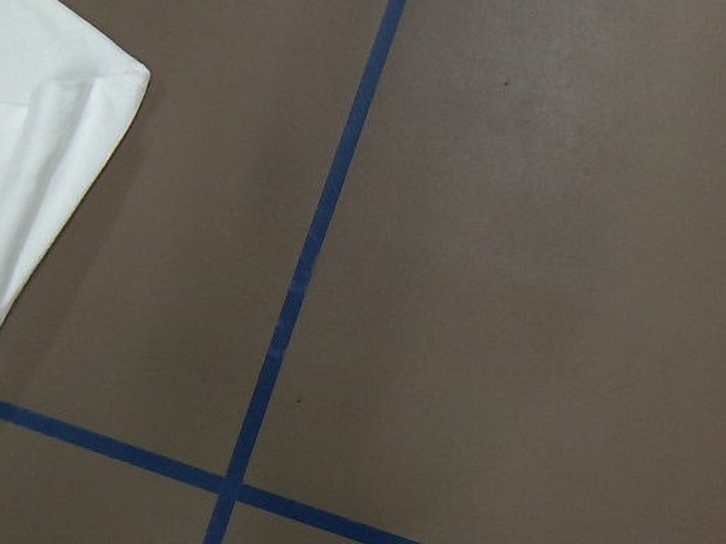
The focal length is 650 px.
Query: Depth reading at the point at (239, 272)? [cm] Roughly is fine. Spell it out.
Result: Thirty-seven centimetres
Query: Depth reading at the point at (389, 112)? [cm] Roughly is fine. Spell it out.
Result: Thirty-eight centimetres
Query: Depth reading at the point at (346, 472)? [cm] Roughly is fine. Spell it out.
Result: Thirty-five centimetres
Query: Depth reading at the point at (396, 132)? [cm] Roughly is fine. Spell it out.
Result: Thirty-eight centimetres
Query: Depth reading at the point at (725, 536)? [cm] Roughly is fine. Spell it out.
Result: Thirty-four centimetres
